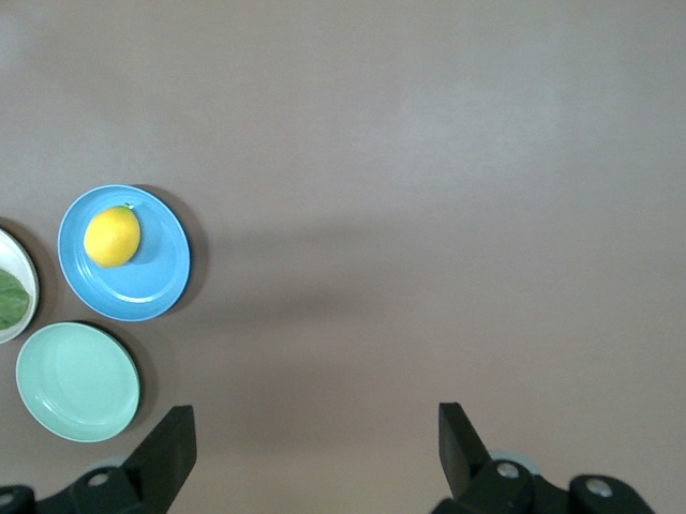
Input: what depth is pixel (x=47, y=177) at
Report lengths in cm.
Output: 59.8 cm.
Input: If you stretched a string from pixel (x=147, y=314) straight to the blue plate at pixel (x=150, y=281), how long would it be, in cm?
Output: 4.8 cm.
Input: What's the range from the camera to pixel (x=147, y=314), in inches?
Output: 23.3 in.
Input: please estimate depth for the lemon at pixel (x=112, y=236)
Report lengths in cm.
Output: 54.3 cm.
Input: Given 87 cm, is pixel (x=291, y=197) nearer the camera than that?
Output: Yep.
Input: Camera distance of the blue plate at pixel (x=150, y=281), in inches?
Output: 23.5 in.
